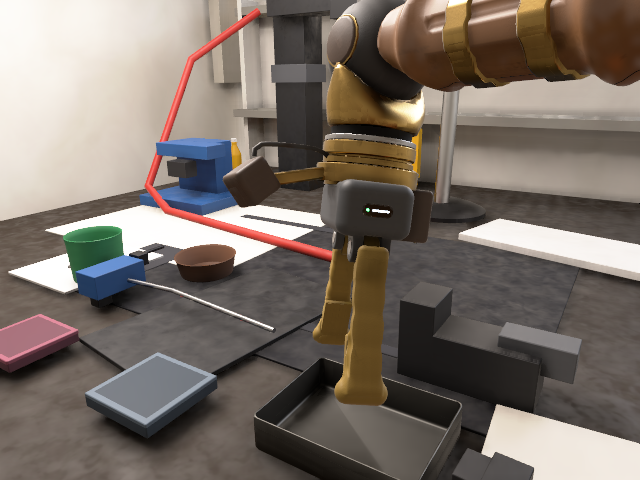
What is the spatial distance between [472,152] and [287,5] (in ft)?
3.462

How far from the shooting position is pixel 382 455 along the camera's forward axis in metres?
0.674

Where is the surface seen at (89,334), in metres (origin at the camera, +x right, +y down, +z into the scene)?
(-0.455, 0.186, 0.978)

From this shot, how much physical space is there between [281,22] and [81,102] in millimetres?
1013

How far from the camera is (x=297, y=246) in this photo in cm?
144.6

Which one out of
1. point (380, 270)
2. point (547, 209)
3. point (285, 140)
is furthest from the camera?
point (285, 140)

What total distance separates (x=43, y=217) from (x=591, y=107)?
2.209 meters

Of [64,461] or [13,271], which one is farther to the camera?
[13,271]

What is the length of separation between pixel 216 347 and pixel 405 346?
13.79 inches

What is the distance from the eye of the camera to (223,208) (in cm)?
193.7

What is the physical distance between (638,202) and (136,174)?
2.375 meters

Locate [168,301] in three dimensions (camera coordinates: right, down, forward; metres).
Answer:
(-0.350, 0.142, 1.145)

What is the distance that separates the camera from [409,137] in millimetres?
327

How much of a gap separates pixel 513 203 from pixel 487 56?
1925 millimetres

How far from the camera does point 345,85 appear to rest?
31.0cm

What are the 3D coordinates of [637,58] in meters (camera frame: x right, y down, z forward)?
(0.124, -0.071, 0.194)

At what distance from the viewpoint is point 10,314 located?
1.107m

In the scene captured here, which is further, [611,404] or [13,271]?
[13,271]

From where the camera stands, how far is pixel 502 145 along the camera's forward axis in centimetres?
222.9

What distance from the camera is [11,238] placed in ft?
5.414

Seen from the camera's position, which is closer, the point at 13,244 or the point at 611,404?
the point at 611,404

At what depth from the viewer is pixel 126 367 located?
0.864 meters

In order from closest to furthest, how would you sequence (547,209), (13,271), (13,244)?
1. (13,271)
2. (13,244)
3. (547,209)
